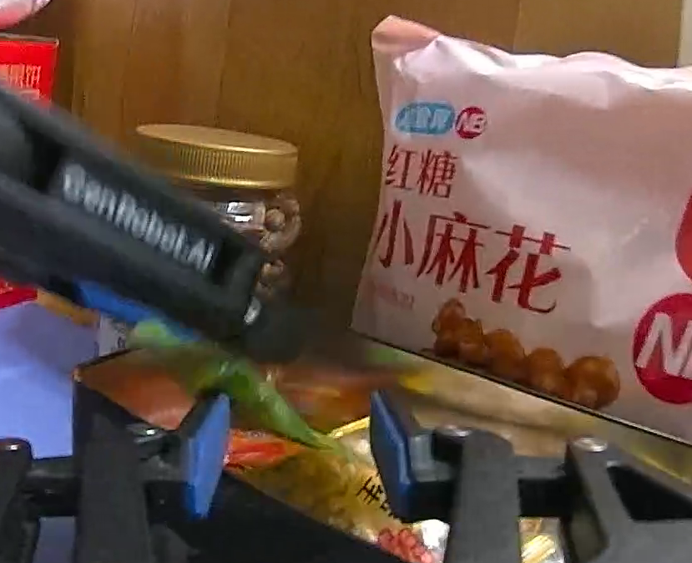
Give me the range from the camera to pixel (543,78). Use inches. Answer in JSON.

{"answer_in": 9.6}

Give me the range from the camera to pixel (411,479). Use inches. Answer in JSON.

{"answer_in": 3.8}

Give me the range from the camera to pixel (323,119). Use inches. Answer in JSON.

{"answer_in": 13.6}

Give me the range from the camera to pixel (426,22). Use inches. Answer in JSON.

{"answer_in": 12.1}

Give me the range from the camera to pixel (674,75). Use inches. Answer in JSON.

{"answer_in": 9.0}

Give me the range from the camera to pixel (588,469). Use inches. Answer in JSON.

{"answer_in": 3.4}

